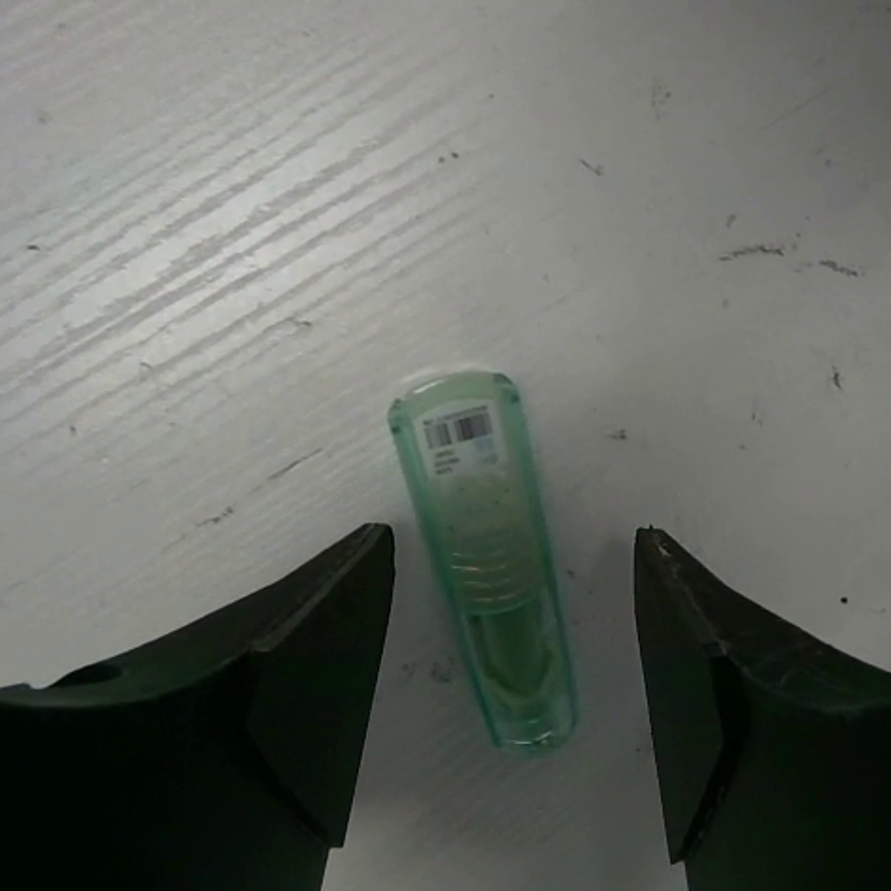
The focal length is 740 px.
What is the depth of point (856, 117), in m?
0.170
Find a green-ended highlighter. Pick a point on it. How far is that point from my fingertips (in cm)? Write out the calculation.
Where the fingertips would meet: at (510, 543), depth ≈ 14.9 cm
Green-ended highlighter: at (461, 433), depth ≈ 14.8 cm
Ahead = object depth - fingertip depth = 14.8 - 14.9 = -0.1 cm
Right of the fingertips ≈ -1.0 cm
Down from the fingertips ≈ -2.2 cm
Straight-line distance = sqrt(ahead^2 + right^2 + down^2) = sqrt((-0.1)^2 + (-1.0)^2 + (-2.2)^2) = 2.4 cm
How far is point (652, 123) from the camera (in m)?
0.161
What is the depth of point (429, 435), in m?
0.147
